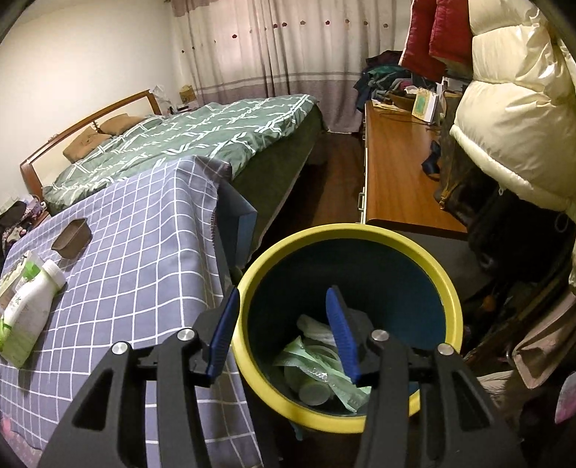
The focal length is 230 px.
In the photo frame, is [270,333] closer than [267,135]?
Yes

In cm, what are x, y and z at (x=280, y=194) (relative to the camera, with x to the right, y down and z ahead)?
(-3.9, -20.4, 117.2)

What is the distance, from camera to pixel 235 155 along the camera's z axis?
809 millimetres

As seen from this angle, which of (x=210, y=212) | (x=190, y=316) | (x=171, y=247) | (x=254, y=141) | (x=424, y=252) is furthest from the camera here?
(x=254, y=141)

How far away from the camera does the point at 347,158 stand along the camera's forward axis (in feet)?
7.05

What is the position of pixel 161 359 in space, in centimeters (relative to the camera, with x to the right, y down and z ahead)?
(-4.2, 4.1, 5.8)

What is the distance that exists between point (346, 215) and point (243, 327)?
1.39 meters

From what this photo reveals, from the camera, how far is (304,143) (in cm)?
148.3

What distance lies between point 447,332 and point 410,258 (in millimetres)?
104

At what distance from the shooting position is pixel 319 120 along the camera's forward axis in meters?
1.82

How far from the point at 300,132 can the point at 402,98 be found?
2.563ft

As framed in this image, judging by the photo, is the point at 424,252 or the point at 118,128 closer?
the point at 424,252

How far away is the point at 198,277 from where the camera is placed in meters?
0.19

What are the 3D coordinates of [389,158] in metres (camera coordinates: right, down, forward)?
(0.355, -0.265, 0.713)

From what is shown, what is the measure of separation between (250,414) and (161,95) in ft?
11.45

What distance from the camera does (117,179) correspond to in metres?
0.90

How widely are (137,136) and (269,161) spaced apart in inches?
60.53

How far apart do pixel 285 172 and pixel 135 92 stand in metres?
2.52

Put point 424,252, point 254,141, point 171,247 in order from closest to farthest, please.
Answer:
point 171,247 → point 424,252 → point 254,141

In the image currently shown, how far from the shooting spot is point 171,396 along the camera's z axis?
4.5 cm

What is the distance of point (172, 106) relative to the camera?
103.29 inches

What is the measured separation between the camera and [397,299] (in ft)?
0.92

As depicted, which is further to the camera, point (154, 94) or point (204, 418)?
point (154, 94)
